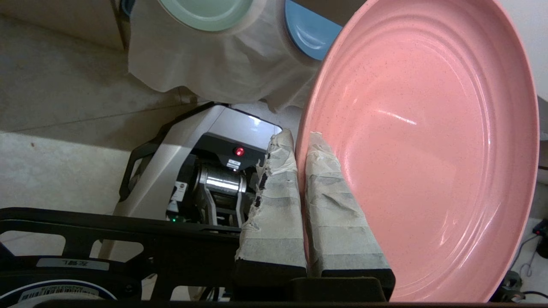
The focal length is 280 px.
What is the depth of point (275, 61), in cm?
64.6
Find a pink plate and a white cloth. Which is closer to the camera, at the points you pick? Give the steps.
Pink plate: at (423, 112), depth ≈ 17.3 cm
White cloth: at (240, 64), depth ≈ 64.6 cm
Comparison: 17.3 < 64.6
Closer: pink plate
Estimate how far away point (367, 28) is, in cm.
14.5
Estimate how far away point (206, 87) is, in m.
0.731
